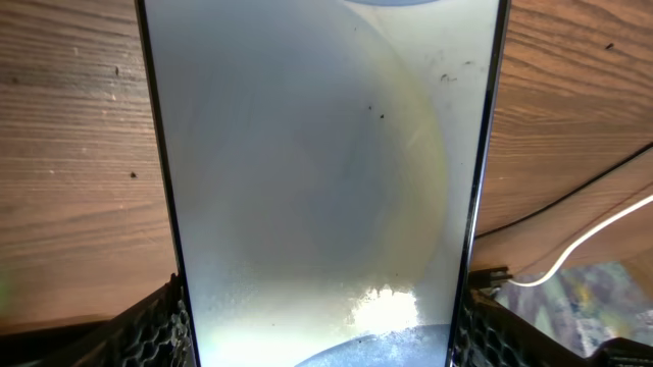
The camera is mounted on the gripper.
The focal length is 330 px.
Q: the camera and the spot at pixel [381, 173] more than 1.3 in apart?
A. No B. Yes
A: B
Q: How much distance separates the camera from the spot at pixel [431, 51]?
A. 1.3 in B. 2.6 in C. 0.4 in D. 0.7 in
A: B
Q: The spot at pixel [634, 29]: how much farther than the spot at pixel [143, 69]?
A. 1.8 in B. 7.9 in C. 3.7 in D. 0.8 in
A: A
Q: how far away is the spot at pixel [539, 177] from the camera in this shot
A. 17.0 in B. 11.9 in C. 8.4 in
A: B
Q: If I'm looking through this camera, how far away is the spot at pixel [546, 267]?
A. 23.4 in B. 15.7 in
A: A
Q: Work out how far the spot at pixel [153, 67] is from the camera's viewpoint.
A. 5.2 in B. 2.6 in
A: B
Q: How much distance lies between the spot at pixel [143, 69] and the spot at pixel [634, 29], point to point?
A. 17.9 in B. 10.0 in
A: B
